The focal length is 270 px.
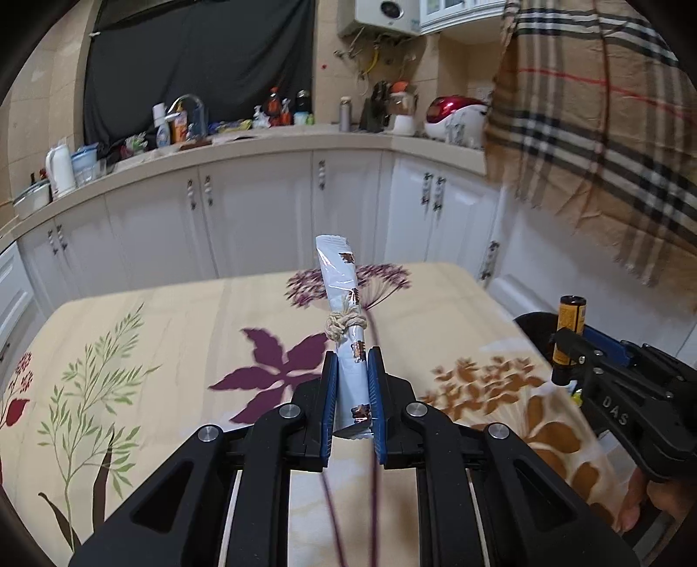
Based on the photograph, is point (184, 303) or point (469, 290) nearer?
point (184, 303)

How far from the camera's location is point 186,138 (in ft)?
3.486

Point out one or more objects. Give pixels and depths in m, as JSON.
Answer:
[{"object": "desk", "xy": [174, 331], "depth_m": 0.260}, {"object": "pale blue packet", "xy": [351, 381], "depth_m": 0.107}]

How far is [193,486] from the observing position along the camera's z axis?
0.042 metres

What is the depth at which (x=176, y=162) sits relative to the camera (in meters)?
0.710

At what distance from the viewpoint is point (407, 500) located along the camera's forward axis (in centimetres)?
13.9

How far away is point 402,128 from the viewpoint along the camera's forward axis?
107.6cm

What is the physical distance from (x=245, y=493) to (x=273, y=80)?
1.663 metres

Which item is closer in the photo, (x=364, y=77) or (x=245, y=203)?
(x=245, y=203)

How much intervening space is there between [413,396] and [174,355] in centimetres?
25.5

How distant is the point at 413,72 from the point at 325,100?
54.2cm

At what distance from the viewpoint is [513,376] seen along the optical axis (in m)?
0.221

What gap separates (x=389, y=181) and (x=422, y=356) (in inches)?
39.14

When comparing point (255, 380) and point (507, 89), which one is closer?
point (255, 380)

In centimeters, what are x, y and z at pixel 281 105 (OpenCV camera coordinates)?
(-40.0, -105.4, 120.2)

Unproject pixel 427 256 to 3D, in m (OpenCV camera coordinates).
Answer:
(0.279, -0.136, 0.966)

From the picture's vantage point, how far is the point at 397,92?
113.9cm

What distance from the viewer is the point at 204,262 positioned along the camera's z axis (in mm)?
979
